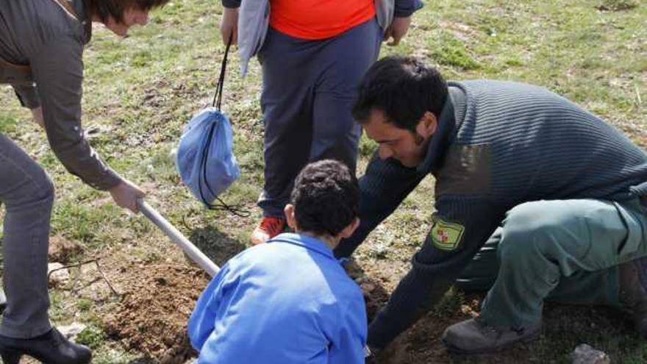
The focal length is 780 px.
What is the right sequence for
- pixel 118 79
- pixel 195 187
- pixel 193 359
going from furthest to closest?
pixel 118 79 → pixel 195 187 → pixel 193 359

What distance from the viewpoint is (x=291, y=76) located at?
368 centimetres

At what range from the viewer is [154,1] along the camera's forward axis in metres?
2.77

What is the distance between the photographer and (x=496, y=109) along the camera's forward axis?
285 cm

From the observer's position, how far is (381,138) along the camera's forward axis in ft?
9.32

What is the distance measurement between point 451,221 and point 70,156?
1442mm

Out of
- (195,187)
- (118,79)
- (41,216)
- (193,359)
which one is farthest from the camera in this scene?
(118,79)

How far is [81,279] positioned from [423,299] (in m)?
1.77

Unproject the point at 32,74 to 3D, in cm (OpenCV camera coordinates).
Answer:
(-103, -38, 274)

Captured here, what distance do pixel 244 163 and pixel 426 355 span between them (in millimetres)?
2007

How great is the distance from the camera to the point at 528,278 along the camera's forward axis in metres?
2.92

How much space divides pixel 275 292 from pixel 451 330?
3.99 feet

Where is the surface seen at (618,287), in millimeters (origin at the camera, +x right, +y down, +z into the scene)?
(1234, 443, 3244)

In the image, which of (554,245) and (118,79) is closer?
(554,245)

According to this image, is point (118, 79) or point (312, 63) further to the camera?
point (118, 79)

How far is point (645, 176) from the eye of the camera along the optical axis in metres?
2.99

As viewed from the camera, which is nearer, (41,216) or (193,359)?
(41,216)

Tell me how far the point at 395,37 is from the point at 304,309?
6.72ft

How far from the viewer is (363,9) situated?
3574 millimetres

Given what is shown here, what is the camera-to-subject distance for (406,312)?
2986mm

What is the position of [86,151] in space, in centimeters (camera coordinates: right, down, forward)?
(-91, -12, 297)

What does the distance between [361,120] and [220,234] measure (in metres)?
1.60

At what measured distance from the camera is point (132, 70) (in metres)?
6.37
